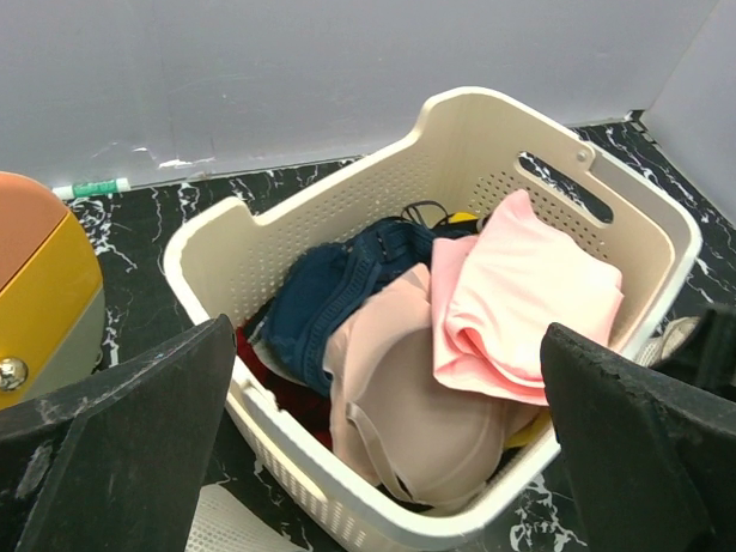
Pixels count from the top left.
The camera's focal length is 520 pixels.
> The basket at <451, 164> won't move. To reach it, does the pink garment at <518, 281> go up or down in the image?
up
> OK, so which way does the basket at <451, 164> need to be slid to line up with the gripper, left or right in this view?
left
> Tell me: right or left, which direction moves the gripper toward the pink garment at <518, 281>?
right
